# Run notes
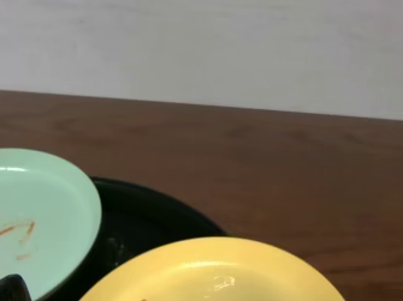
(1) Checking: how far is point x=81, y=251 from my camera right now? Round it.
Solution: Roughly 30 centimetres
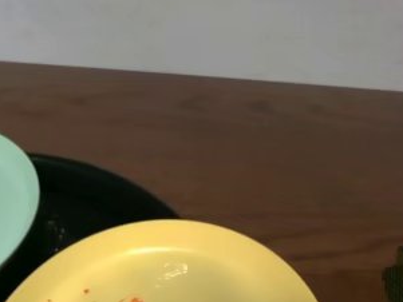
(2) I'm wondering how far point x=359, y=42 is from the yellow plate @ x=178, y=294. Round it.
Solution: Roughly 47 centimetres
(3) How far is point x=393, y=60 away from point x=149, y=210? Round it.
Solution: Roughly 45 centimetres
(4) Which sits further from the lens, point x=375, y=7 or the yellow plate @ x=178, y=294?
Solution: Point x=375, y=7
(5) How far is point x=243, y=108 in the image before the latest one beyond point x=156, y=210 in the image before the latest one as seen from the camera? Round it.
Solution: Roughly 26 centimetres
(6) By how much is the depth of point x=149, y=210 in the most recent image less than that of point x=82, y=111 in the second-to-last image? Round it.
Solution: 24 centimetres
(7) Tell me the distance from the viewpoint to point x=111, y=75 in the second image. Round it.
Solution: Roughly 59 centimetres
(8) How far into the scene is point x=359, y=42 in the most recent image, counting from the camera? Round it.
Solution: Roughly 61 centimetres
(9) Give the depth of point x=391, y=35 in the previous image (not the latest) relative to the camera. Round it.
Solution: Roughly 55 centimetres
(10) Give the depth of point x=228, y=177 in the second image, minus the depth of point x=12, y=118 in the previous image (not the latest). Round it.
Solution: -12 centimetres
